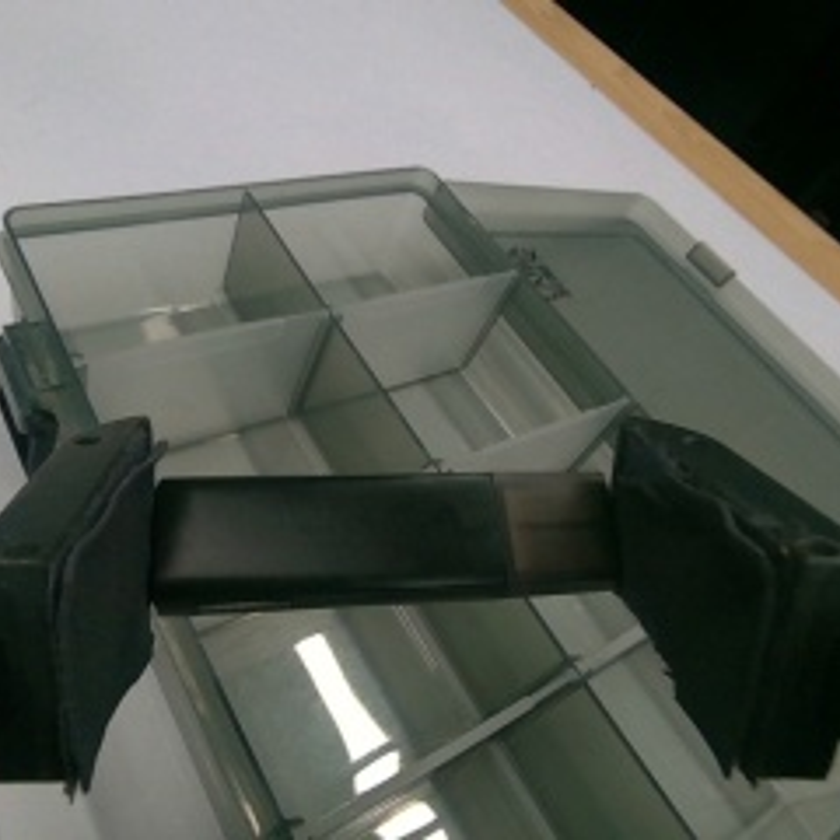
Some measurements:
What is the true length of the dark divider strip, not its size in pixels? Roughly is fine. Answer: The true length of the dark divider strip, not its pixel size, is 5 cm.
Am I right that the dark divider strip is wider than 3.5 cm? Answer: No.
